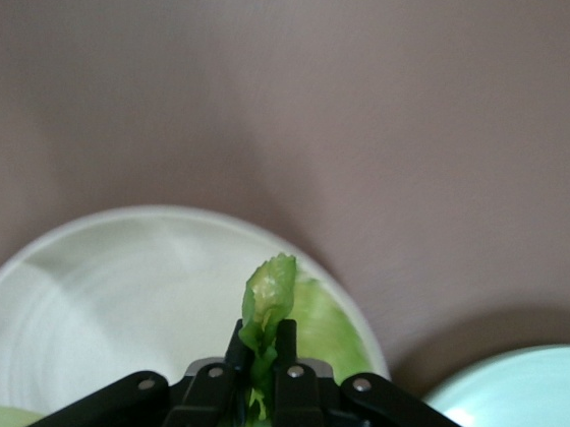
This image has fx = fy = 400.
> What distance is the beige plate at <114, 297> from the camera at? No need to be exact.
About 0.21 metres.
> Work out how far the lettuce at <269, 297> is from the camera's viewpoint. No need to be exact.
About 0.14 metres.
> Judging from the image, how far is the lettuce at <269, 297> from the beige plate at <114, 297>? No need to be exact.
About 0.11 metres.
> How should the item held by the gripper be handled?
It should be held with gentle pressure, as it appears soft and could be crushed or torn.
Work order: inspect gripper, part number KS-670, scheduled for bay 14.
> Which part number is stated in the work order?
KS-670
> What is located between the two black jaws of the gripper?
A piece of green, leafy-looking food is located between the jaws.
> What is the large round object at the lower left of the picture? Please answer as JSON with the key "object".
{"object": "white dish"}
